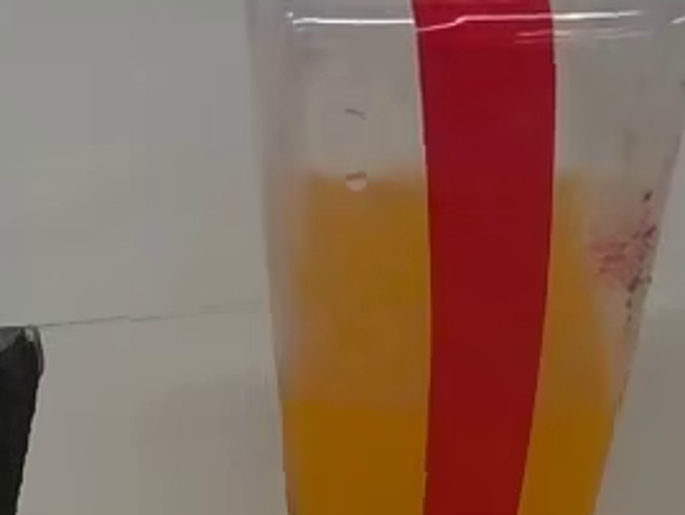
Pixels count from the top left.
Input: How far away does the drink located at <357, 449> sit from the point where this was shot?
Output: About 12.6 cm from the camera.
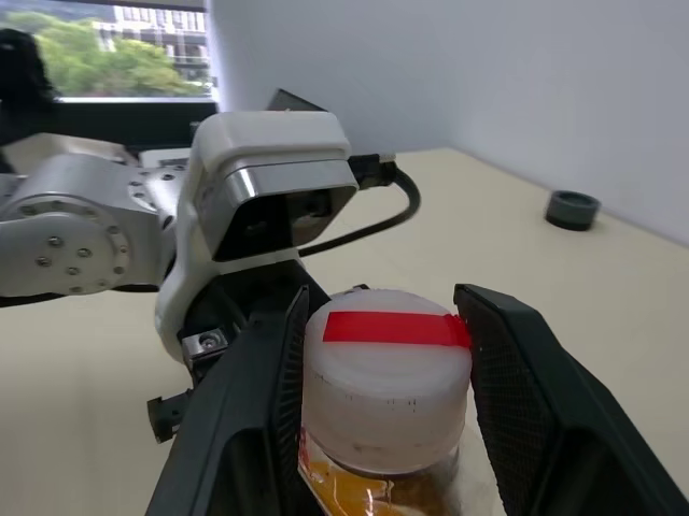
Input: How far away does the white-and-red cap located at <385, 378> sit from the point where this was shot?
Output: About 8.7 cm from the camera.
